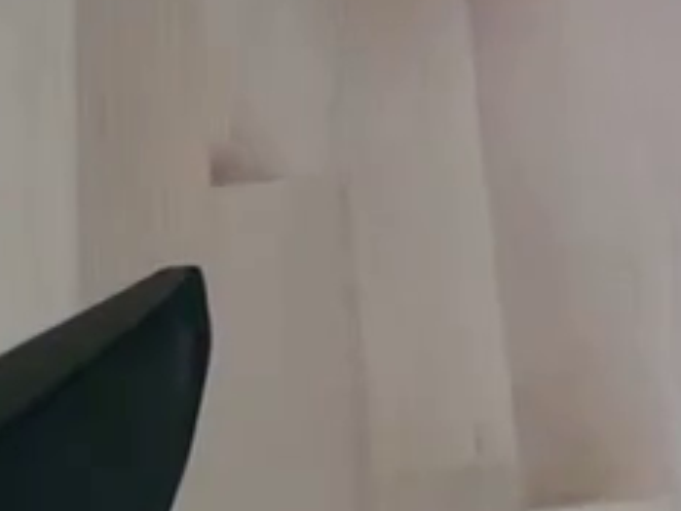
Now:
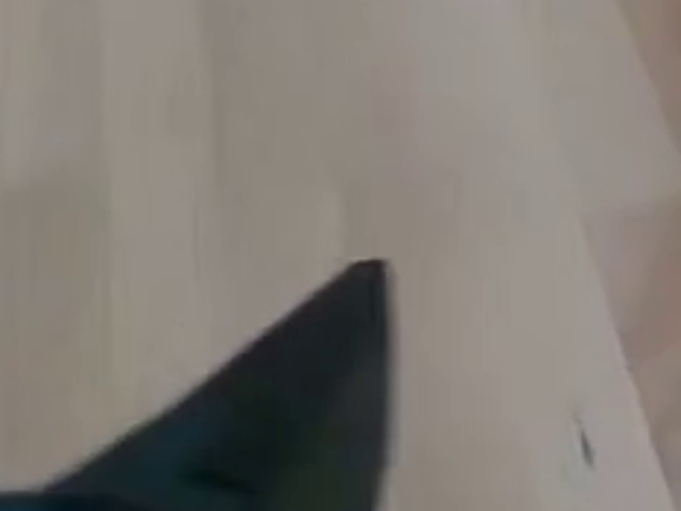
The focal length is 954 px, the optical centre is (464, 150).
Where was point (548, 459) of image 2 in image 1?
[661, 228]
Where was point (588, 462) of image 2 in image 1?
out of view
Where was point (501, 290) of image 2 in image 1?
[630, 45]
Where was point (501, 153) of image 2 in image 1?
out of view
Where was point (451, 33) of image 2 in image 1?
out of view
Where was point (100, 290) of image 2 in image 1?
out of view
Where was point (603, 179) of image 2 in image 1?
out of view
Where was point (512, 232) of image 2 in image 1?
out of view
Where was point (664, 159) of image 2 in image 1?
out of view
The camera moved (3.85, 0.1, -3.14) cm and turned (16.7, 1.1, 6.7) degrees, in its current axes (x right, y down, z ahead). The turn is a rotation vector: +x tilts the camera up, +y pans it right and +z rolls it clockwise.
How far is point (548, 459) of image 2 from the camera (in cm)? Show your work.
Match in image 1: (661, 228)
Lens distortion: small
With the camera's turn undone = (661, 228) rotated by (-16.7, -1.1, -6.7) degrees = (679, 497)
Parallax in x = 679 - 548 = 131 px
Pixels from centre = 679 - 464 = 215 px
Depth = (focal length · move right - pixels from centre · move ahead) / parallax = (954 · 3.85 - 215 · (-3.14)) / 131 = (3672.9 - (-675.1)) / 131 = 4348 / 131 = 33.2 cm
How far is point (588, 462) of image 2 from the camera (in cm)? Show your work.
Match in image 1: out of view, so can't triangulate
Depth ≈ 33.0 cm
